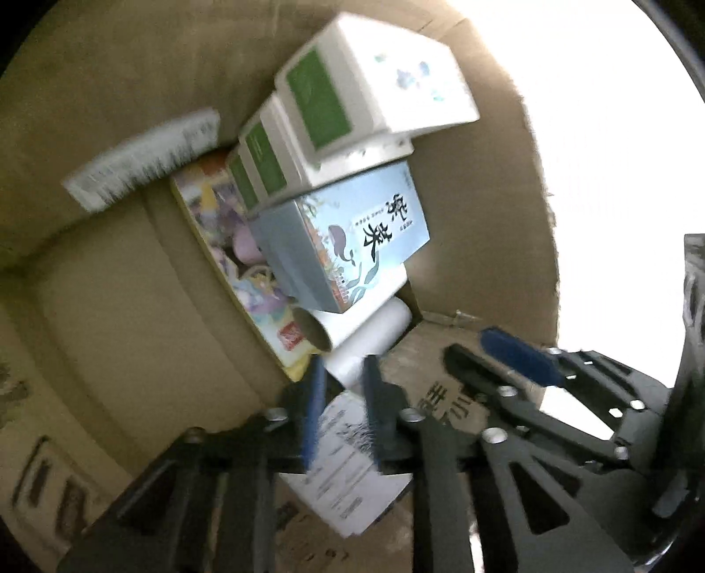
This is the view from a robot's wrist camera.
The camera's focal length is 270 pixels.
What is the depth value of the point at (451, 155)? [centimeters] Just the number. 16.0
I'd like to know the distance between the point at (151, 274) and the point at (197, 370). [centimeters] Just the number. 9.0
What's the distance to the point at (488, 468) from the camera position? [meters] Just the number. 0.056
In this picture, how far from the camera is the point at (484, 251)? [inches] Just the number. 7.3
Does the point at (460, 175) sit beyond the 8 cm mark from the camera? Yes.
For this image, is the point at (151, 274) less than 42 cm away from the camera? Yes.
